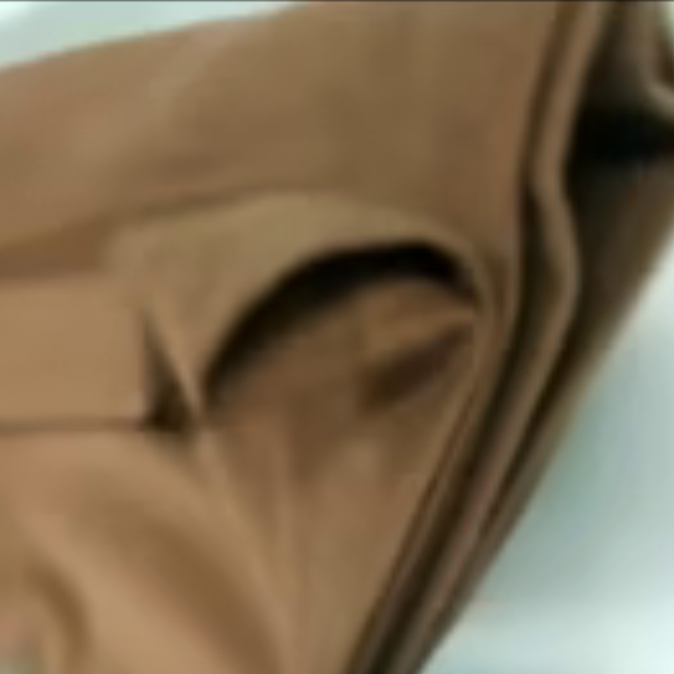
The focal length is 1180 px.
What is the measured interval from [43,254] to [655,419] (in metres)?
0.145

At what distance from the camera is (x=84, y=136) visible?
10.66 inches

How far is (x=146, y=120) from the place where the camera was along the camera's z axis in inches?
10.21

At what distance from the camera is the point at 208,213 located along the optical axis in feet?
0.833

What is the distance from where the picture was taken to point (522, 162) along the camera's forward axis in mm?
214

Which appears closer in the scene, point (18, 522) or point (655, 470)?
point (655, 470)

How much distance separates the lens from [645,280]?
214 millimetres

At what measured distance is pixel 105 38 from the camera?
274mm

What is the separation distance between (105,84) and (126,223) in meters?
0.030

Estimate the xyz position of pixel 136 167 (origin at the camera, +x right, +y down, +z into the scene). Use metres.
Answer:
(-0.044, -0.037, 0.263)

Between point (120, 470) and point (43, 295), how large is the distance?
4.5 centimetres

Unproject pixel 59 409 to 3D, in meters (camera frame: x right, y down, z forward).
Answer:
(-0.068, 0.017, 0.286)

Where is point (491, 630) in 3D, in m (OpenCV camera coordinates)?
(0.035, 0.066, 0.262)

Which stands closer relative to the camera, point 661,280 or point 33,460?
point 661,280

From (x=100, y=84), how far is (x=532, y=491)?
12.9 centimetres

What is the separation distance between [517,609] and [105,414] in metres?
0.106

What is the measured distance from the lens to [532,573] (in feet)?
0.820

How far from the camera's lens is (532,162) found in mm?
214

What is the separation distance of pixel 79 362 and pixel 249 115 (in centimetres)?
7.5

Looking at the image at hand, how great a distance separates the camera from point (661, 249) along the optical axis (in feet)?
0.692
